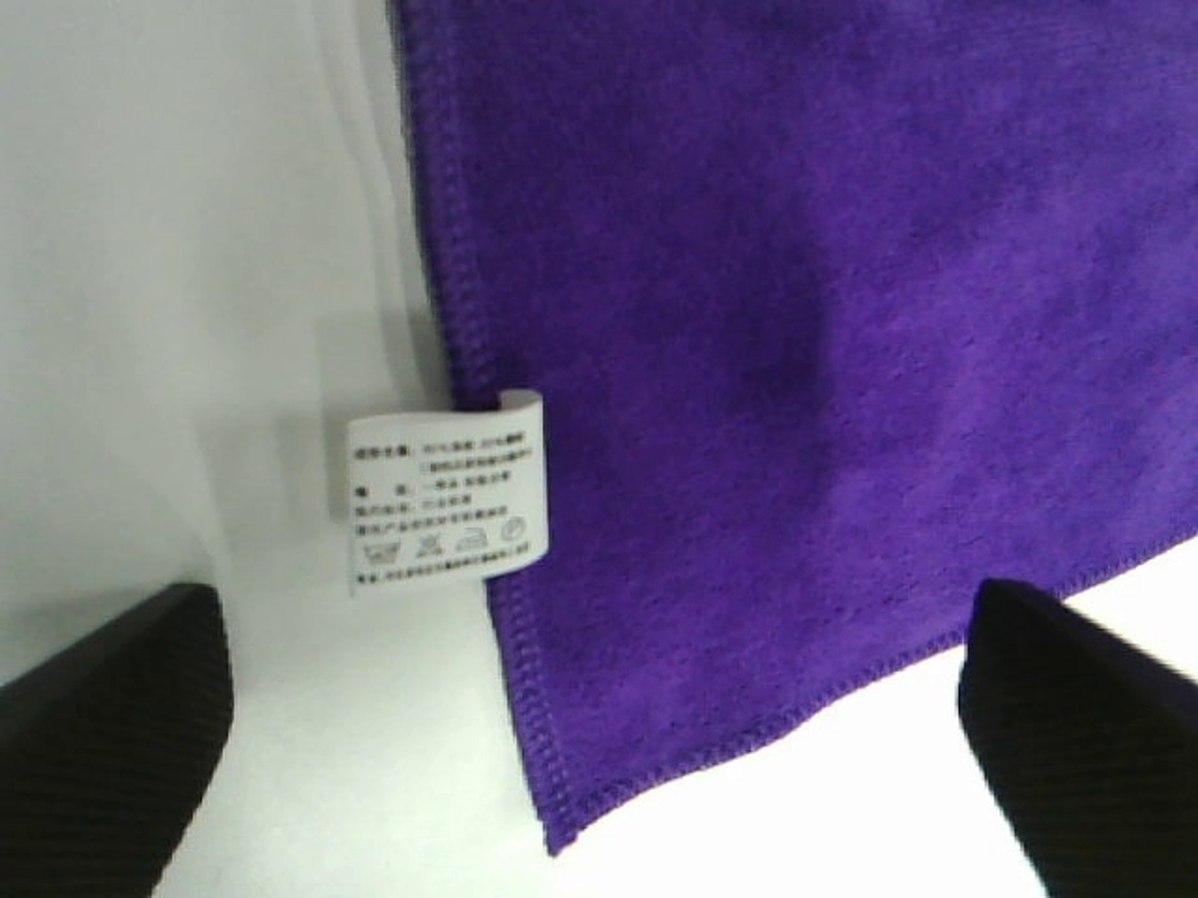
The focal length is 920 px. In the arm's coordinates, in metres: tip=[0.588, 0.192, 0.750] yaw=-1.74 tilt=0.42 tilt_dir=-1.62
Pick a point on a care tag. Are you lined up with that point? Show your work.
Care tag: at (446, 494)
Going straight down, the gripper lands at: (534, 575)
Gap right in the picture ≈ -0.017 m
Gap up in the picture ≈ 0.019 m
Picture right, in the arm's axes = (cos(yaw), sin(yaw)) = (cos(-1.74), sin(-1.74)) = (-0.168, -0.986)
Picture up, in the arm's axes = (-sin(yaw), cos(yaw)) = (0.986, -0.168)
Move = gap right × picture right + gap up × picture up = -0.017 × (-0.168, -0.986) + 0.019 × (0.986, -0.168) = (0.022, 0.014) m
Goal = tip + move = (0.588, 0.192) + (0.022, 0.014) = (0.610, 0.206) m
Distance to move = √(0.022² + 0.014²) = 0.026 m
Lined up (within 0.02 m)? 0.026 ≥ 0.02, so no
